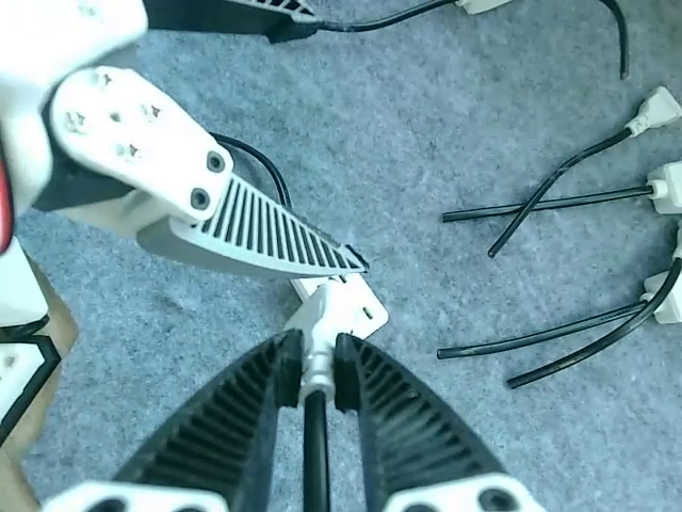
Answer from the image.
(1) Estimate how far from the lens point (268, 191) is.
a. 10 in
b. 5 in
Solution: a
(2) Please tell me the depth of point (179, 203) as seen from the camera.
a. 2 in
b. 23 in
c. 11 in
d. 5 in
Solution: d
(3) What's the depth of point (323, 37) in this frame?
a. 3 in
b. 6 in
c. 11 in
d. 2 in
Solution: c
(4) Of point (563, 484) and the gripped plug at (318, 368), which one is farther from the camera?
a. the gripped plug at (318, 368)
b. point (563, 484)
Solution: b
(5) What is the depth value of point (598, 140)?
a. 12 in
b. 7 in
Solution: a
